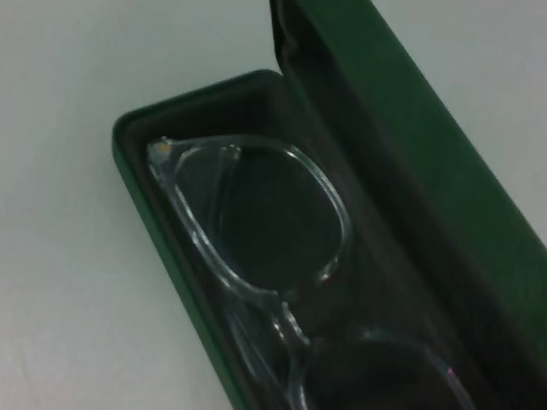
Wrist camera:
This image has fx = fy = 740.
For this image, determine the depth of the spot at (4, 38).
Roughly 0.267 m.
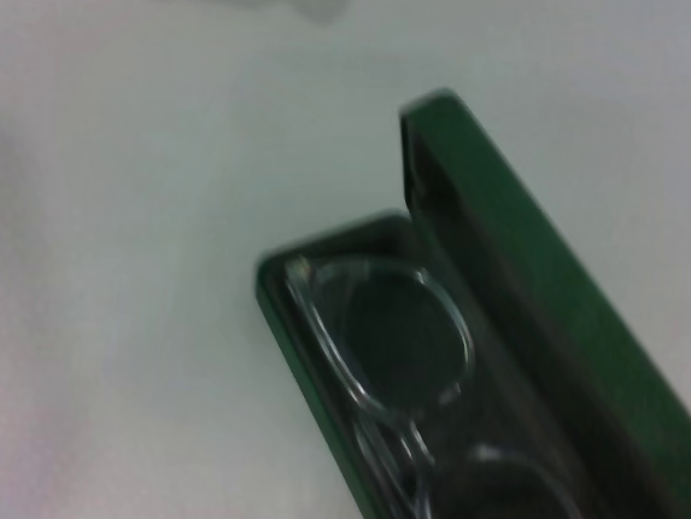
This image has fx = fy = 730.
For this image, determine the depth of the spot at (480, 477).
Roughly 0.226 m.
